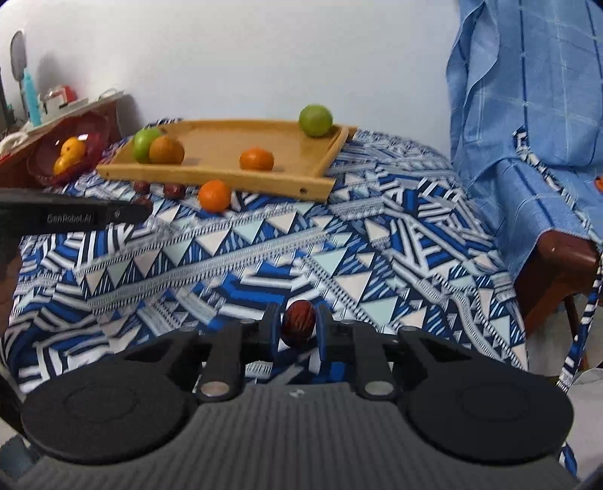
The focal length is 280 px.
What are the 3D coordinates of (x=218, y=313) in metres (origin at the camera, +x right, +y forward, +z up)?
(-0.059, 0.195, -0.054)

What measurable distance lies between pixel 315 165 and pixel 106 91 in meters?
0.879

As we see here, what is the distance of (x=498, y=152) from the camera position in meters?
0.398

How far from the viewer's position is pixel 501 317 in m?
0.196

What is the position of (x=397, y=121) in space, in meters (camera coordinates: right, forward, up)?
(0.236, 0.604, 0.286)

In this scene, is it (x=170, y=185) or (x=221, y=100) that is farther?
(x=221, y=100)

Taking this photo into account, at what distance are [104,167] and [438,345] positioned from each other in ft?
1.540

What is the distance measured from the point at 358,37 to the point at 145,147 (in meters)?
0.507

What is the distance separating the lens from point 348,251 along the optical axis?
24.5 centimetres

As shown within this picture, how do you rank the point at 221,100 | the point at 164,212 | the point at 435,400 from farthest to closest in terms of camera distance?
the point at 221,100, the point at 164,212, the point at 435,400

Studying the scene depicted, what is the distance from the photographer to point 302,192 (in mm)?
293

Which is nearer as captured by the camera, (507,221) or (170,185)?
(170,185)

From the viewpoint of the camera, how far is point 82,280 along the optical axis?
0.711 ft

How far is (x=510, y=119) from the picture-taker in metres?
0.395

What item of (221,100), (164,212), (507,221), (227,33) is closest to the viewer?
(164,212)

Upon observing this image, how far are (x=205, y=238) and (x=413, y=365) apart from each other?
0.224 meters

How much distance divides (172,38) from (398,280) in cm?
81.8

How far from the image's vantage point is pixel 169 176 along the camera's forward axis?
0.328 m

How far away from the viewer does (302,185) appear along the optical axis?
0.286 metres

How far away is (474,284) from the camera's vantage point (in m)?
0.210

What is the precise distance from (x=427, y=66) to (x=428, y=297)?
22.18 inches

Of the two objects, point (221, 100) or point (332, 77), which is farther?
point (221, 100)

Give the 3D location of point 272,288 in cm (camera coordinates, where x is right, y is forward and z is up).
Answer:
(-2.0, 21.3, -3.7)
